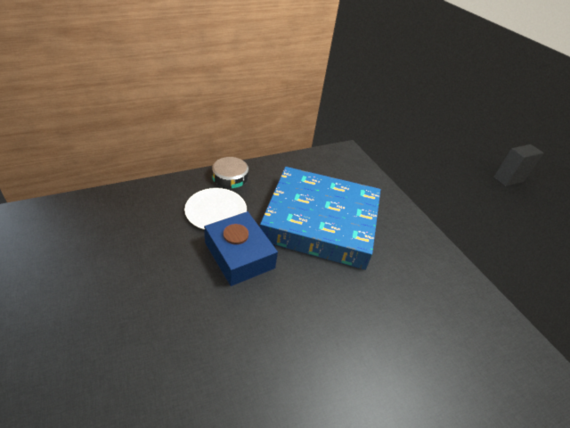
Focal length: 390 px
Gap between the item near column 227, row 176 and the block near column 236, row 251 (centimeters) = 13
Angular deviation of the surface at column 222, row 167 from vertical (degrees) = 90
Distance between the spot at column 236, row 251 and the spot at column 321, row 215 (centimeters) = 20
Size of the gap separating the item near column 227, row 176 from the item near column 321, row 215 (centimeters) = 8
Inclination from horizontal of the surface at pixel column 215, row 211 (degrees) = 0
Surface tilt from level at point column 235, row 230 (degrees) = 0
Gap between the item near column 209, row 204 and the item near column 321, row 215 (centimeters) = 5
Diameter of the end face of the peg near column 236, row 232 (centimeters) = 5
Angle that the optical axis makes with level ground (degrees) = 43
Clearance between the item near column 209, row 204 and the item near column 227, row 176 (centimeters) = 1
